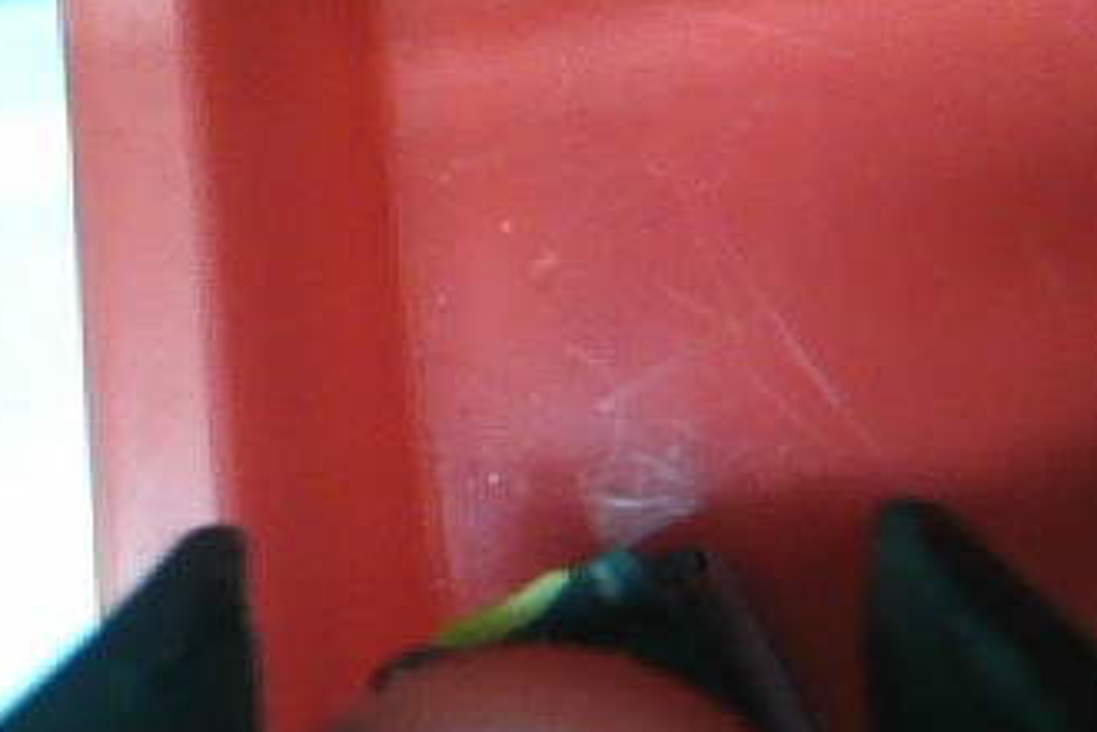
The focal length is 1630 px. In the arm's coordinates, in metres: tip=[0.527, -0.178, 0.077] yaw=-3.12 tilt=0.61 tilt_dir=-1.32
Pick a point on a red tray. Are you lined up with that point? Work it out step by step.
Red tray: pixel (736, 114)
Spot straight below the gripper: (593, 644)
Gap right in the image ≈ 0.009 m
Gap up in the image ≈ 0.052 m
Image right, in the arm's axes = (cos(yaw), sin(yaw)) = (cos(-3.12), sin(-3.12)) = (-1.000, -0.022)
Image up, in the arm's axes = (-sin(yaw), cos(yaw)) = (0.022, -1.000)
Move = gap right * image right + gap up * image up = 0.009 * (-1.000, -0.022) + 0.052 * (0.022, -1.000) = (-0.008, -0.052) m
Goal = tip + move = (0.527, -0.178) + (-0.008, -0.052) = (0.519, -0.230) m
Length of the move = sqrt((-0.008)^2 + (-0.052)^2) = 0.053 m
Lined up (within 0.02 m)? 0.053 >= 0.02, so no
